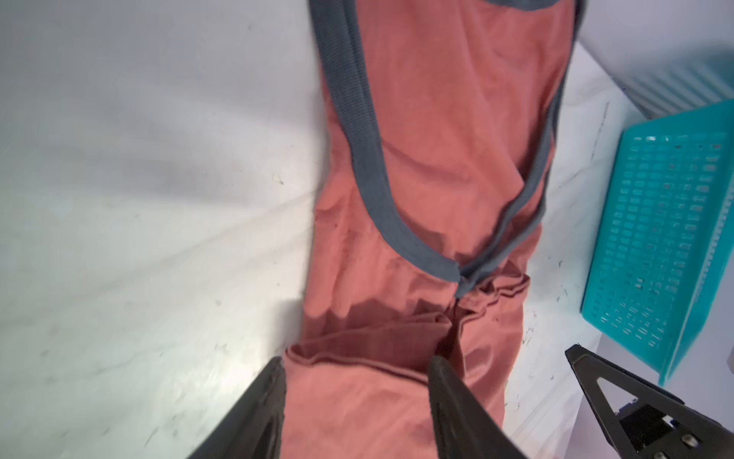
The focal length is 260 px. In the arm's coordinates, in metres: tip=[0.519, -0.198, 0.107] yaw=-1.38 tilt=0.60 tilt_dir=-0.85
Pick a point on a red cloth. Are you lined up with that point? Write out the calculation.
Red cloth: pixel (467, 62)
Going straight down, the gripper lands at: (301, 294)
Error right in the picture ≈ 0.109 m
Error up in the picture ≈ 0.135 m
Picture right, in the arm's axes = (cos(yaw), sin(yaw)) = (cos(-1.38), sin(-1.38)) = (0.190, -0.982)
Picture up, in the arm's axes = (-sin(yaw), cos(yaw)) = (0.982, 0.190)
Move = error right × picture right + error up × picture up = 0.109 × (0.190, -0.982) + 0.135 × (0.982, 0.190) = (0.153, -0.081) m
Goal = tip + move = (0.519, -0.198) + (0.153, -0.081) = (0.672, -0.279) m
Length of the move = √(0.153² + (-0.081)²) = 0.173 m
Lined up (within 0.02 m)? 0.173 ≥ 0.02, so no
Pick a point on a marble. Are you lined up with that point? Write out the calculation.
Marble: pixel (164, 165)
Going straight down, the gripper lands at: (301, 294)
Error right in the picture ≈ -0.060 m
Error up in the picture ≈ 0.072 m
Picture right, in the arm's axes = (cos(yaw), sin(yaw)) = (cos(-1.38), sin(-1.38)) = (0.190, -0.982)
Picture up, in the arm's axes = (-sin(yaw), cos(yaw)) = (0.982, 0.190)
Move = error right × picture right + error up × picture up = -0.060 × (0.190, -0.982) + 0.072 × (0.982, 0.190) = (0.059, 0.073) m
Goal = tip + move = (0.519, -0.198) + (0.059, 0.073) = (0.578, -0.125) m
Length of the move = √(0.059² + 0.073²) = 0.094 m
Lined up (within 0.02 m)? 0.094 ≥ 0.02, so no
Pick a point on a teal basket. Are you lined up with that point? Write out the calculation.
Teal basket: pixel (666, 230)
Going straight down, the gripper lands at: (301, 294)
Error right in the picture ≈ 0.418 m
Error up in the picture ≈ 0.009 m
Picture right, in the arm's axes = (cos(yaw), sin(yaw)) = (cos(-1.38), sin(-1.38)) = (0.190, -0.982)
Picture up, in the arm's axes = (-sin(yaw), cos(yaw)) = (0.982, 0.190)
Move = error right × picture right + error up × picture up = 0.418 × (0.190, -0.982) + 0.009 × (0.982, 0.190) = (0.088, -0.409) m
Goal = tip + move = (0.519, -0.198) + (0.088, -0.409) = (0.607, -0.607) m
Length of the move = √(0.088² + (-0.409)²) = 0.418 m
Lined up (within 0.02 m)? 0.418 ≥ 0.02, so no
